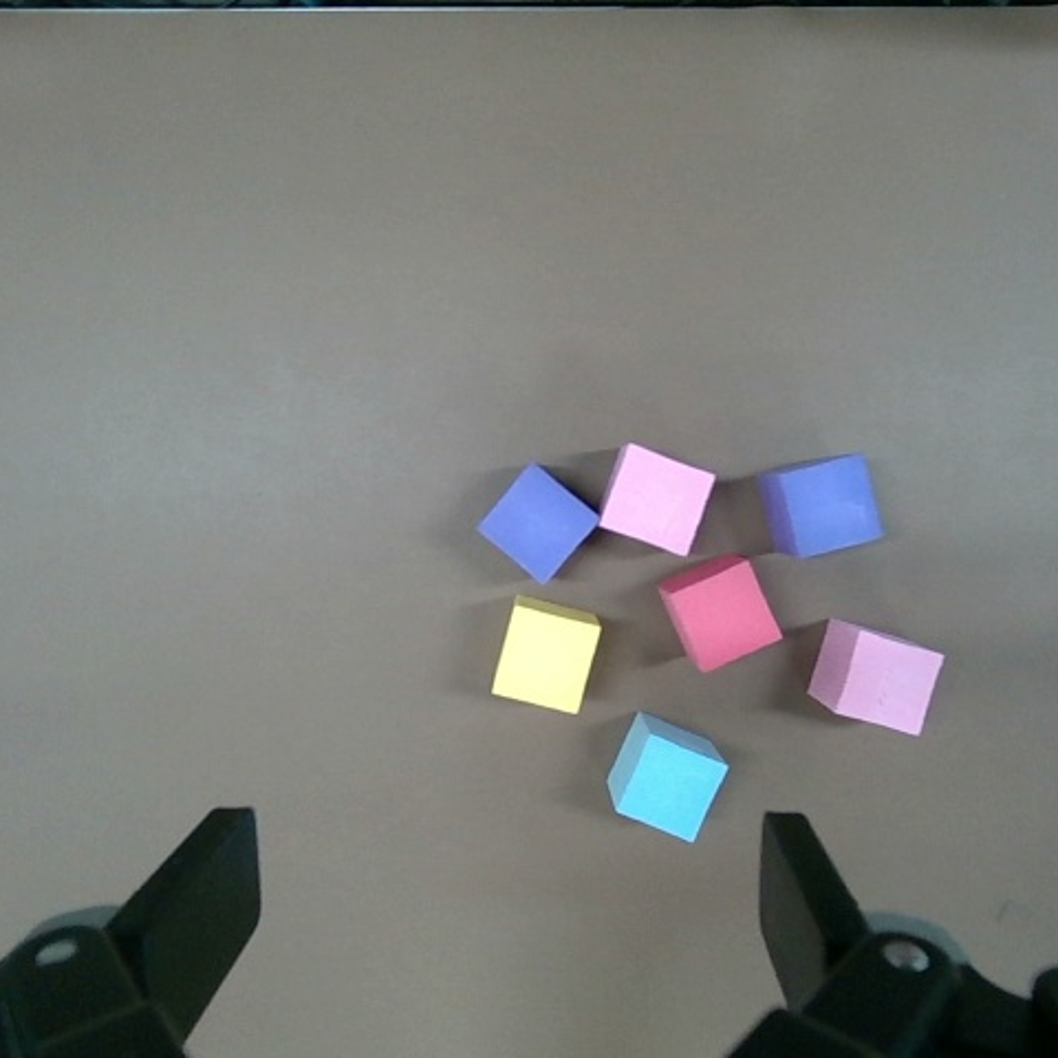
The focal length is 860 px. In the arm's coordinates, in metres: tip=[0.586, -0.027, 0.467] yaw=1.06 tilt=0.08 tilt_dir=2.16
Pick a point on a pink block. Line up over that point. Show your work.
Pink block: pixel (719, 611)
Where the gripper would land: (527, 619)
Offset right in the image ≈ 0.131 m
Offset up in the image ≈ 0.001 m
Image right, in the arm's axes = (cos(yaw), sin(yaw)) = (cos(1.06), sin(1.06)) = (0.489, 0.872)
Image up, in the arm's axes = (-sin(yaw), cos(yaw)) = (-0.872, 0.489)
Move = offset right * image right + offset up * image up = 0.131 * (0.489, 0.872) + 0.001 * (-0.872, 0.489) = (0.063, 0.115) m
Target = tip + move = (0.586, -0.027) + (0.063, 0.115) = (0.649, 0.088) m
Length of the move = sqrt(0.063^2 + 0.115^2) = 0.131 m
Lined up before the move (within 0.02 m)? 0.131 >= 0.02, so no
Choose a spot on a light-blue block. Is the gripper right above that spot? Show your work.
Light-blue block: pixel (666, 776)
Where the gripper would land: (527, 619)
Offset right in the image ≈ 0.092 m
Offset up in the image ≈ -0.111 m
Image right, in the arm's axes = (cos(yaw), sin(yaw)) = (cos(1.06), sin(1.06)) = (0.489, 0.872)
Image up, in the arm's axes = (-sin(yaw), cos(yaw)) = (-0.872, 0.489)
Move = offset right * image right + offset up * image up = 0.092 * (0.489, 0.872) + (-0.111) * (-0.872, 0.489) = (0.142, 0.026) m
Target = tip + move = (0.586, -0.027) + (0.142, 0.026) = (0.728, -0.001) m
Length of the move = sqrt(0.142^2 + 0.026^2) = 0.144 m
Lined up (within 0.02 m)? 0.144 >= 0.02, so no
